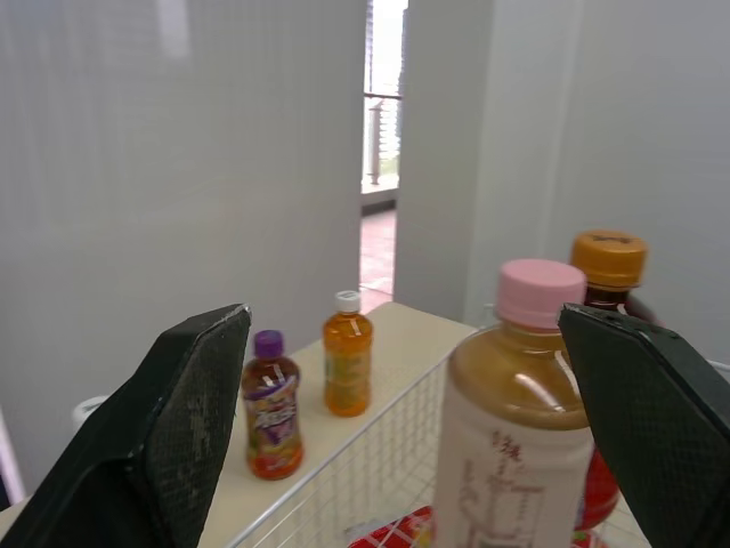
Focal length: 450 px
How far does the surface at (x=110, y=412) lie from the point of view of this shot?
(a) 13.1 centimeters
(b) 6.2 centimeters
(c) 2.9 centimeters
(b)
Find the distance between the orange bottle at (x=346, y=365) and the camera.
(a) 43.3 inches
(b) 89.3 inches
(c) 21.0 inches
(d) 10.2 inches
(c)
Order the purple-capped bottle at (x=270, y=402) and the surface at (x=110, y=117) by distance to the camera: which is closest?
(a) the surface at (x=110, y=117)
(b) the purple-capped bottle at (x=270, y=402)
(b)
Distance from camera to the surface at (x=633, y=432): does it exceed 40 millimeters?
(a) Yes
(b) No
(a)
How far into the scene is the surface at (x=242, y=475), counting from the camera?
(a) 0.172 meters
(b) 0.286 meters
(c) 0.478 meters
(c)
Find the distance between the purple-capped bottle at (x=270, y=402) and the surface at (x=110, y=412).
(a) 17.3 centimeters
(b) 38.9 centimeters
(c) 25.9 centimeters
(b)
